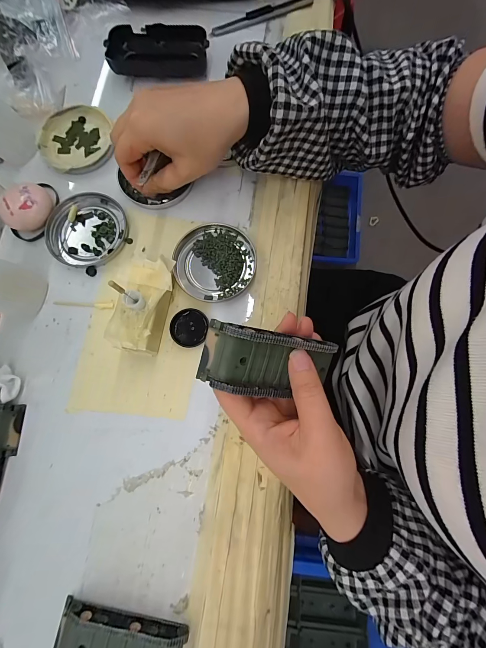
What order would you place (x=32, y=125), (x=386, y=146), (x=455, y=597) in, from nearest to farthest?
(x=455, y=597)
(x=386, y=146)
(x=32, y=125)

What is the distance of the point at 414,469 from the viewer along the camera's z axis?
0.606ft

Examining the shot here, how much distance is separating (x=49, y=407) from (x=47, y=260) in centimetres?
14.3

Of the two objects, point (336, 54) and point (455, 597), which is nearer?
point (455, 597)

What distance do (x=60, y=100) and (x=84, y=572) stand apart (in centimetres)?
46.7

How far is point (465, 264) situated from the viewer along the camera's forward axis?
19.0 cm

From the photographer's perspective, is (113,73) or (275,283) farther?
(113,73)

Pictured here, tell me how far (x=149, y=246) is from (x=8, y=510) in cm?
26.1

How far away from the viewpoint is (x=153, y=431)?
0.846ft

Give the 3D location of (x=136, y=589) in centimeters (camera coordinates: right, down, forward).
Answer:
(-8.5, 21.2, 23.6)

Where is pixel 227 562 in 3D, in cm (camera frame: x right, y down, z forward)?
(-1.2, 18.6, 23.0)

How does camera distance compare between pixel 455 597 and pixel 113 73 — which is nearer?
pixel 455 597

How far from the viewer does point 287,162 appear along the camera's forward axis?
10.64 inches

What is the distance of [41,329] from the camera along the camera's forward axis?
279 millimetres

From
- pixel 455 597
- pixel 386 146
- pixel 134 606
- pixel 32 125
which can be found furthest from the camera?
pixel 32 125

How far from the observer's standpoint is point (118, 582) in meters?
0.24

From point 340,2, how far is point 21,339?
1.793 ft

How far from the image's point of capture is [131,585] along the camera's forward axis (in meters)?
0.24

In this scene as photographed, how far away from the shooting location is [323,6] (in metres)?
0.36

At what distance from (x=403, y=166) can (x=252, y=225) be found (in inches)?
6.84

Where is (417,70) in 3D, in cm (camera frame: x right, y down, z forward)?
(15.6, -22.7, 25.6)

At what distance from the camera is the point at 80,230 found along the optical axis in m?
0.30

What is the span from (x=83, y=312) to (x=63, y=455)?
0.418ft
